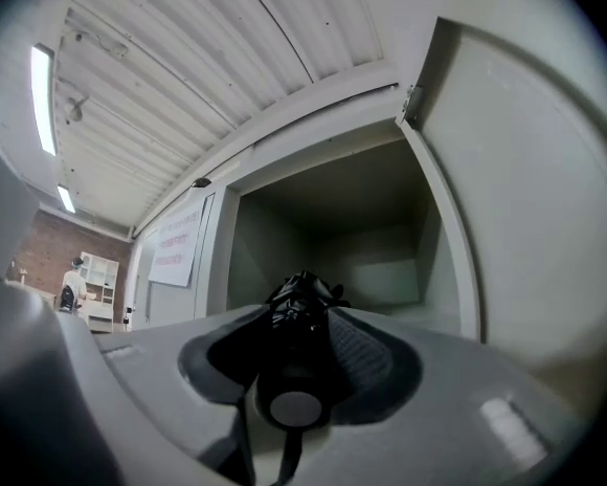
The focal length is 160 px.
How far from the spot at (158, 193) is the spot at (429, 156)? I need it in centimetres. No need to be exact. Roughly 298 cm.
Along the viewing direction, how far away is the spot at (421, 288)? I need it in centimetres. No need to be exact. Roughly 36 cm.
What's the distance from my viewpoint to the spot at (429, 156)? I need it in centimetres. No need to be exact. Roughly 10 cm.
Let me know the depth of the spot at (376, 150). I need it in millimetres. Roughly 152 mm.
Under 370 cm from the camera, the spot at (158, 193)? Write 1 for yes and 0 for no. 1
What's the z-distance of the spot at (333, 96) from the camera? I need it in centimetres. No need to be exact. Roughly 72 cm.
